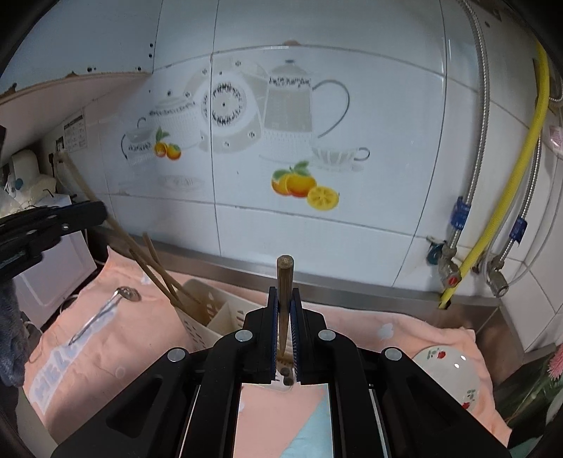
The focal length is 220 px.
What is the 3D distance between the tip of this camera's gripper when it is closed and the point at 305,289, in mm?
246

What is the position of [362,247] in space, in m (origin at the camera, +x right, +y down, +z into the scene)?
(0.130, 0.013, 0.328)

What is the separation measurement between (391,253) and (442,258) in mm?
88

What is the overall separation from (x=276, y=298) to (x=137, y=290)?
489 millimetres

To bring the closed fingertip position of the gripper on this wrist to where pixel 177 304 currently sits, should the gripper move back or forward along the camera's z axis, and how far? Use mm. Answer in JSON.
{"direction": "forward", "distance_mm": 135}

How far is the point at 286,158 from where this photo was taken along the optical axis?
28.5 cm

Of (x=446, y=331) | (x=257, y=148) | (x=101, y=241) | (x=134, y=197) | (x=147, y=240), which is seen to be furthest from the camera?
(x=101, y=241)

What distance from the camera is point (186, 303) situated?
0.978 feet

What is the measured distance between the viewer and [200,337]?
0.280 m

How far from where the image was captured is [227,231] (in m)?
0.376

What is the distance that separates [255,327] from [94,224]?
0.484ft

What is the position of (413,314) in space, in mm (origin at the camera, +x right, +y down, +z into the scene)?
(255, 143, 341)

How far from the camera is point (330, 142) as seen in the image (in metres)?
0.259

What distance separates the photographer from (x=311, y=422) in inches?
9.64

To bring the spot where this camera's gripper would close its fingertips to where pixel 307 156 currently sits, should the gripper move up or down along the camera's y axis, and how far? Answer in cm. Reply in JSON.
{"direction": "up", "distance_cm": 14.8}

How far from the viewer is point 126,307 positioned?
1.274 feet

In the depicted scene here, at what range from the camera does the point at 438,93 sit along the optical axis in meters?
0.177

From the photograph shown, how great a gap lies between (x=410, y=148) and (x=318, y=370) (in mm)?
285

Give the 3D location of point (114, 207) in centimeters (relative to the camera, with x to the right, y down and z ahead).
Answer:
(-42.2, -8.1, 42.8)

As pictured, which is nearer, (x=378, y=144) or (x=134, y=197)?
(x=378, y=144)

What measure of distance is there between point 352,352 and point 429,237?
305 mm

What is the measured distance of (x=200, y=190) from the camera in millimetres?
345

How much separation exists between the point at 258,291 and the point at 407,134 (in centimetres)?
35.8

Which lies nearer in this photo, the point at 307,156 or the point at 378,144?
the point at 378,144

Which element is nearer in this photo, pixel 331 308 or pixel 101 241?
pixel 331 308

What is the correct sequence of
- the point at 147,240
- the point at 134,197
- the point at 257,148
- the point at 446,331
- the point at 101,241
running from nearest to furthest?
1. the point at 147,240
2. the point at 257,148
3. the point at 446,331
4. the point at 134,197
5. the point at 101,241

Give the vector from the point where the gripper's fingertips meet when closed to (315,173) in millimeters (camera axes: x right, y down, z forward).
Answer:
(47, -127, 157)
